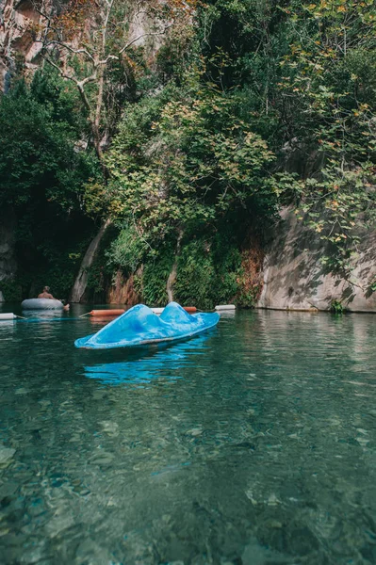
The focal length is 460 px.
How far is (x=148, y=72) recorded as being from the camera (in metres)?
22.4

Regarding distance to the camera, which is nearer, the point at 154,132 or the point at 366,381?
the point at 366,381

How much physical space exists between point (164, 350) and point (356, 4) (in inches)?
430

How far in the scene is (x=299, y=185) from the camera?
12.5 meters

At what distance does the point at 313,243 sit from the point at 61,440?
12.2m

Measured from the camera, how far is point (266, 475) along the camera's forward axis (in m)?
2.41

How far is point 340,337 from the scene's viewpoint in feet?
24.9

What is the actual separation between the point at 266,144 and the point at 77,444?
513 inches

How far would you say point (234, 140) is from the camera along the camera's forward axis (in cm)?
1492

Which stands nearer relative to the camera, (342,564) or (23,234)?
(342,564)

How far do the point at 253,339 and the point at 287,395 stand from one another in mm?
3643

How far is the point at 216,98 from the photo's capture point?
1512cm

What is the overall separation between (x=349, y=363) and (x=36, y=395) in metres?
3.44

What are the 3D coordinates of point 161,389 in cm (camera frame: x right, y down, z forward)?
(-24, 97, 421)

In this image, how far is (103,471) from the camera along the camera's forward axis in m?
2.48

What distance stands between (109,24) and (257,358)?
21916mm

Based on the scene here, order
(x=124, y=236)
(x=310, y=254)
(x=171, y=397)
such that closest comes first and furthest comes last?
1. (x=171, y=397)
2. (x=310, y=254)
3. (x=124, y=236)

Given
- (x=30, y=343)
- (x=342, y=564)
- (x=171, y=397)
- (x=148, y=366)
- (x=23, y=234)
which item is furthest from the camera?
(x=23, y=234)

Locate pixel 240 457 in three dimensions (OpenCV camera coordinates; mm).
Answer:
(302, 1001, 2650)

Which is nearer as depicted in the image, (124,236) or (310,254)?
(310,254)

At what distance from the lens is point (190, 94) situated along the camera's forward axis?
59.2 feet

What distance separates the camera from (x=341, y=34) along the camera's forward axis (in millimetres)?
13406

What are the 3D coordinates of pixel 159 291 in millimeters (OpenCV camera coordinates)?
(-1030, 326, 16875)
